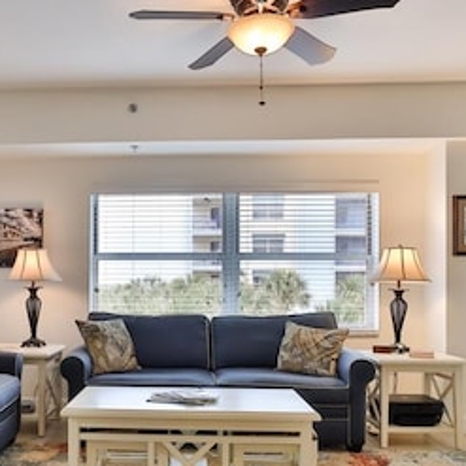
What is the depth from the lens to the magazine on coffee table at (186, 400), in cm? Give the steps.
Edges: (148, 398), (217, 400)
Physical size parallel to the image plane ≈ 35.0 cm
Size in the image = √((217 - 148)² + (400 - 398)²) = 69 px
Focal length ≈ 540 px
Distance = focal length · physical size / size in the image = 540 · 35.0 / 69 = 273.9 cm
